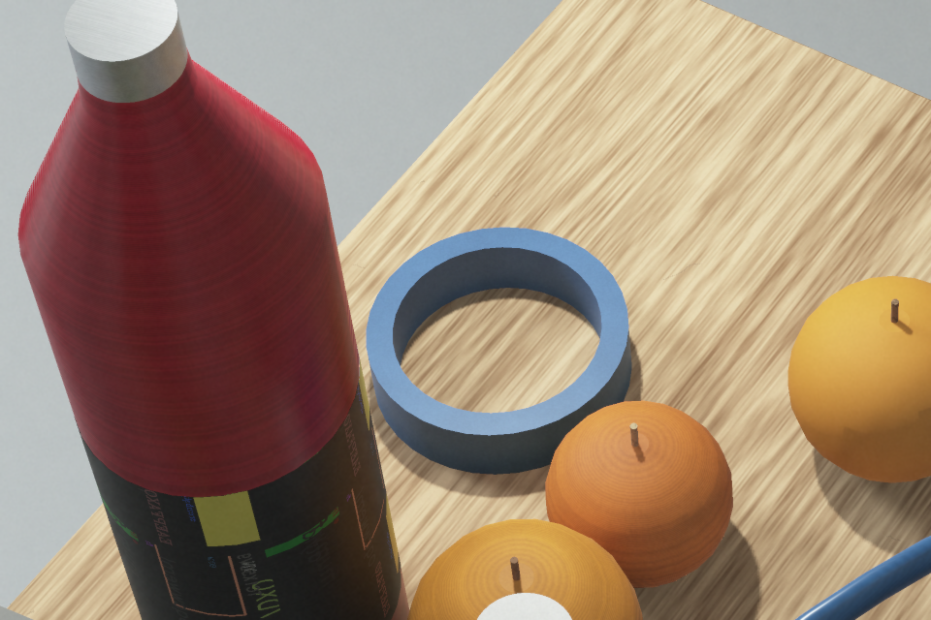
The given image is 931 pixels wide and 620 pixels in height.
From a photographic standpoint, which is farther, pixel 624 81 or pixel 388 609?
pixel 624 81

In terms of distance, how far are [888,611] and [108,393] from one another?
0.307 metres

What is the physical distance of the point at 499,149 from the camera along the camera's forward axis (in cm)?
113.9

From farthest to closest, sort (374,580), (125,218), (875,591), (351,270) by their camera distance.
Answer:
1. (351,270)
2. (374,580)
3. (125,218)
4. (875,591)

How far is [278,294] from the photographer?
2.635ft

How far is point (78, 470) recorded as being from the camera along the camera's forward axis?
2.008 m

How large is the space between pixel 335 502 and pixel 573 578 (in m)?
0.091

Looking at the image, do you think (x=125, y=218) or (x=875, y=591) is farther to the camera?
(x=125, y=218)

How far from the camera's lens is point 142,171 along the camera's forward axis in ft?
2.550

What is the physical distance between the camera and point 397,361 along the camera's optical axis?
3.440 ft

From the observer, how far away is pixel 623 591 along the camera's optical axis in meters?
0.941

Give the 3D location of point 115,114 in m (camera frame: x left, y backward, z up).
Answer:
(0.092, -0.769, 0.052)

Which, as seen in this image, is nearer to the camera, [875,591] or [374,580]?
[875,591]

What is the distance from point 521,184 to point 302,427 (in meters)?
0.298

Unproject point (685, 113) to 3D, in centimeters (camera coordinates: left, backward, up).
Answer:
(-8.6, -114.2, 7.7)

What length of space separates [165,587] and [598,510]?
0.500 ft

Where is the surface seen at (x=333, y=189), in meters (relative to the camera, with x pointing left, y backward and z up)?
(0.097, -2.146, 0.089)

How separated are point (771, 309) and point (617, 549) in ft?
0.485

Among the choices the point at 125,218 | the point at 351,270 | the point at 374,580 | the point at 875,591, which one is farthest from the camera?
the point at 351,270

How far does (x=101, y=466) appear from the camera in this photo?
2.859ft

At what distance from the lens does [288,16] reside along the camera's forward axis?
2.261 meters

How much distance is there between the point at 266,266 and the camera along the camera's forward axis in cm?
79.9
